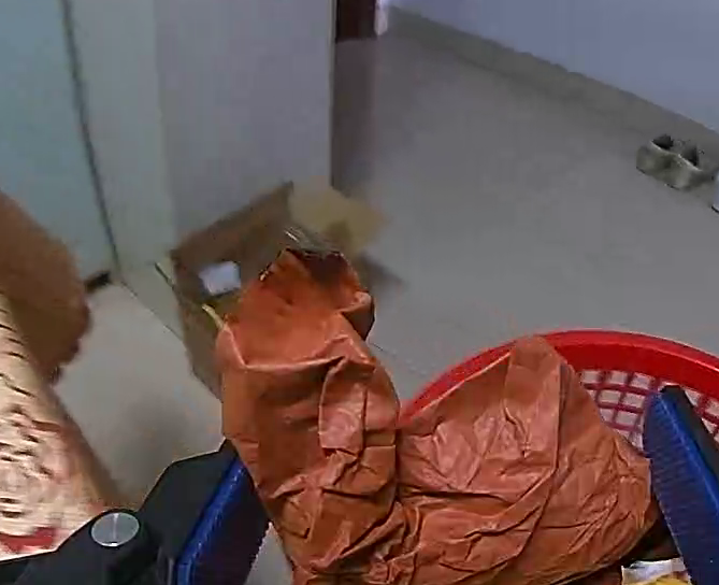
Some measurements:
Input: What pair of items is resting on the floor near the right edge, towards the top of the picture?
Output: Shoes
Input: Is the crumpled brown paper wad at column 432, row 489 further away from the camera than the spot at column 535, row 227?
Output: no
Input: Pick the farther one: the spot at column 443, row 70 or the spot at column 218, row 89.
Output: the spot at column 443, row 70
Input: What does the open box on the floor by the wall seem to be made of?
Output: It seems to be made of cardboard.
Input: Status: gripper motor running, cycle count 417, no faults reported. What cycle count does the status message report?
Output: The reported cycle count is 417.
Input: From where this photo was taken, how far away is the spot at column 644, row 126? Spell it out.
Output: one hundred seventy-nine centimetres
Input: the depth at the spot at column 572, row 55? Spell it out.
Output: one hundred eighty-eight centimetres
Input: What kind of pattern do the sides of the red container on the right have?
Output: A grid of holes
